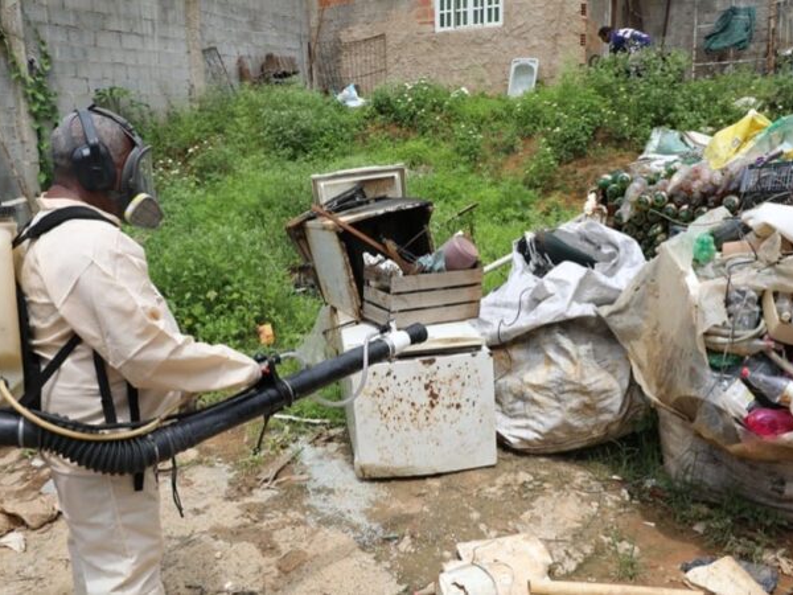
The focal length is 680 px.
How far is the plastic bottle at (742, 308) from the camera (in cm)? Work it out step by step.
Edge pixels: (742, 287), (742, 330)
Physical size ≈ 18.3 cm
Size in pixels = 330 - 287 = 43 px
Depth = focal length * physical size / size in pixels = 680 * 18.3 / 43 = 289.4 cm
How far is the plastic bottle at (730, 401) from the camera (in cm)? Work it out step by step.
Edge pixels: (715, 382), (750, 410)
Physical size ≈ 18.0 cm
Size in pixels = sqrt((750 - 715)^2 + (410 - 382)^2) = 45 px
Depth = focal length * physical size / size in pixels = 680 * 18.0 / 45 = 272.0 cm
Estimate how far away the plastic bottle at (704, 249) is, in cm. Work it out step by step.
Edge pixels: (704, 232), (704, 266)
Physical size ≈ 16.6 cm
Size in pixels = 266 - 232 = 34 px
Depth = focal length * physical size / size in pixels = 680 * 16.6 / 34 = 332.0 cm
